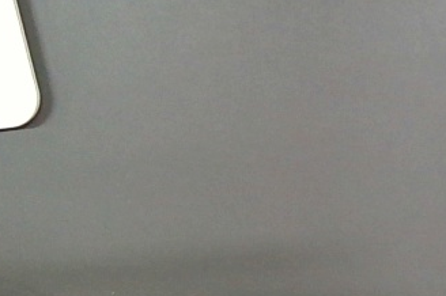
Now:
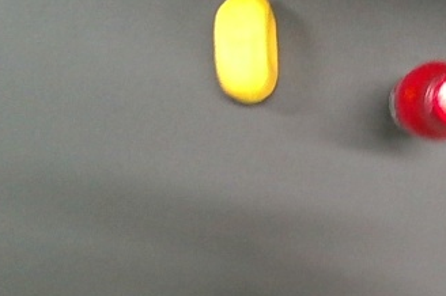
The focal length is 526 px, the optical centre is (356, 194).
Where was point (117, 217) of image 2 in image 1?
[370, 83]
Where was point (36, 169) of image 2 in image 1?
[296, 62]
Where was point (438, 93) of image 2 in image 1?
out of view
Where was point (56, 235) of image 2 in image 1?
[325, 113]
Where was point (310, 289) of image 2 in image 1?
out of view
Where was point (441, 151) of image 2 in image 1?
out of view
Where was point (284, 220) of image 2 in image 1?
out of view
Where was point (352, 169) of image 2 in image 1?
out of view
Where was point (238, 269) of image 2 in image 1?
out of view
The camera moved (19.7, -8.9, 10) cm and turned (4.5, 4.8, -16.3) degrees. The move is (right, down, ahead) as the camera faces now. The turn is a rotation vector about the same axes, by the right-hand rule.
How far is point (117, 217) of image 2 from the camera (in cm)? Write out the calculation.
In image 1: (370, 83)
Lens distortion: small
With the camera's turn undone = (370, 83) rotated by (-4.5, -4.8, 16.3) degrees = (351, 127)
Shift in x = 351 - 117 = 234 px
Pixels from centre = 351 - 356 = -5 px
Depth = (focal length * move right - pixels from centre * move ahead) / shift = (526 * 19.7 - (-5) * 10) / 234 = (10362.2 - (-50)) / 234 = 10412.2 / 234 = 44.5 cm
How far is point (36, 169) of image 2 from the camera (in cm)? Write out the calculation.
In image 1: (296, 62)
Lens distortion: too large to triangulate
Depth ~ 43.3 cm
